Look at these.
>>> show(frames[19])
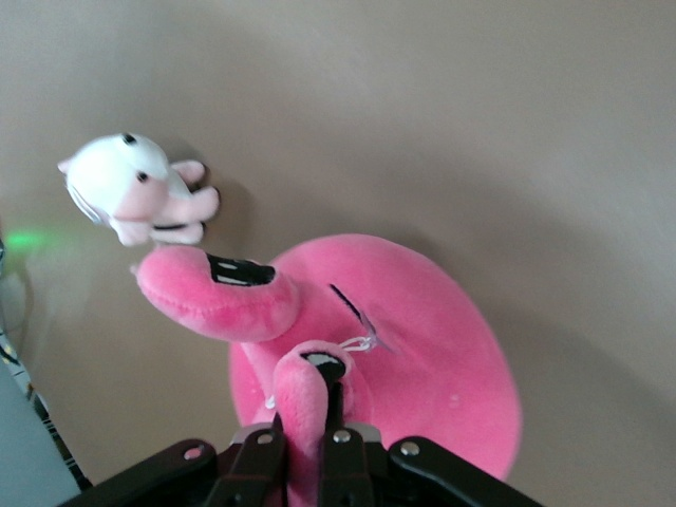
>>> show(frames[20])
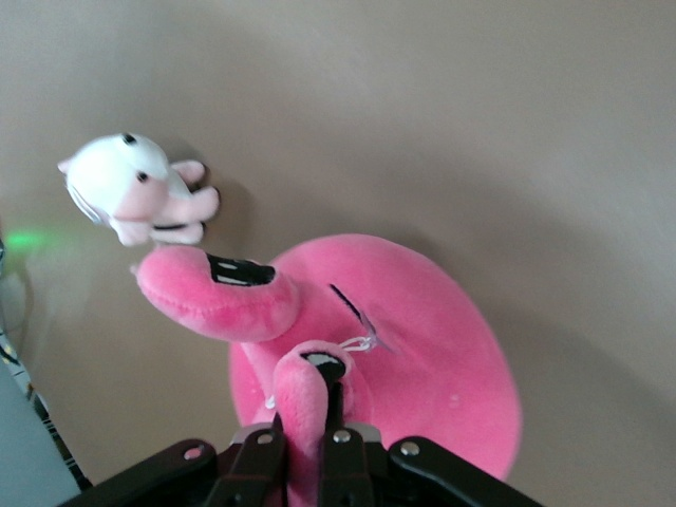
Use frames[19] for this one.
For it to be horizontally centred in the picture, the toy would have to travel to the right.
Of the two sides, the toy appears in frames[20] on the left.
